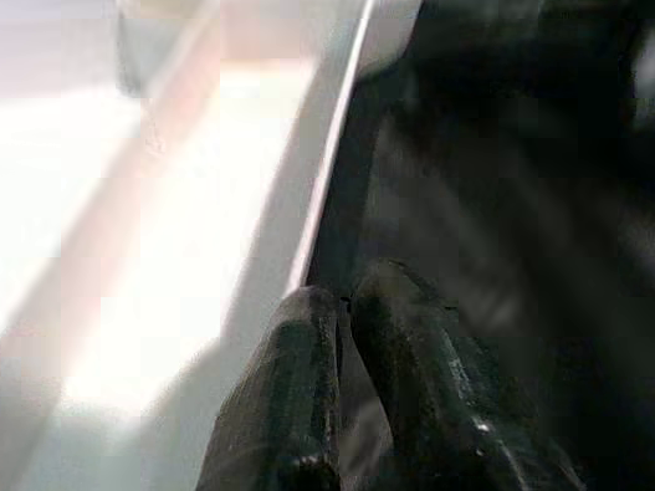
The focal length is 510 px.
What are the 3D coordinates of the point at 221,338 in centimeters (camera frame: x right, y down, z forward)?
(-2.9, 2.5, 13.6)

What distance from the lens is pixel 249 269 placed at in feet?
0.487

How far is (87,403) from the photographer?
0.388 feet

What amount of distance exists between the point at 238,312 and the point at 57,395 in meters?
0.049

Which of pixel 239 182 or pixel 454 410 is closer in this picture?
pixel 454 410

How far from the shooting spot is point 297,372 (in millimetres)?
66

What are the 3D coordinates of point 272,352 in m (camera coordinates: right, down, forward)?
(-0.008, 0.015, 0.071)

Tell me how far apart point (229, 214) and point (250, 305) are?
3.6 centimetres

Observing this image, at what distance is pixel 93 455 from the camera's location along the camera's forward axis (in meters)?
0.112

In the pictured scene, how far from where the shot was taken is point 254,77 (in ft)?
0.686

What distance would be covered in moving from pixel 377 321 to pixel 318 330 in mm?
14

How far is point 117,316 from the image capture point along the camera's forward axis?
133 millimetres

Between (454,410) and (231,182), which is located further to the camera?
(231,182)

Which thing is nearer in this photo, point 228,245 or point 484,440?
point 484,440

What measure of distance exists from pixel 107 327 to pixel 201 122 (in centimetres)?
9.1

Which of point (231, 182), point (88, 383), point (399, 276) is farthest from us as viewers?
point (231, 182)

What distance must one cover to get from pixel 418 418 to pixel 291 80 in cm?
17.1

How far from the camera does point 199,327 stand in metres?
0.137

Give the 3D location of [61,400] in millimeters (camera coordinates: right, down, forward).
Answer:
(-63, 37, 117)

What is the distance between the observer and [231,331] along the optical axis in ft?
0.450

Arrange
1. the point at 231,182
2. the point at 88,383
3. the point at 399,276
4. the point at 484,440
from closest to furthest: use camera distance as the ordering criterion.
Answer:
1. the point at 484,440
2. the point at 399,276
3. the point at 88,383
4. the point at 231,182

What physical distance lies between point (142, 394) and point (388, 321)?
74mm

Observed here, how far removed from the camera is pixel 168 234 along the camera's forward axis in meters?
0.156
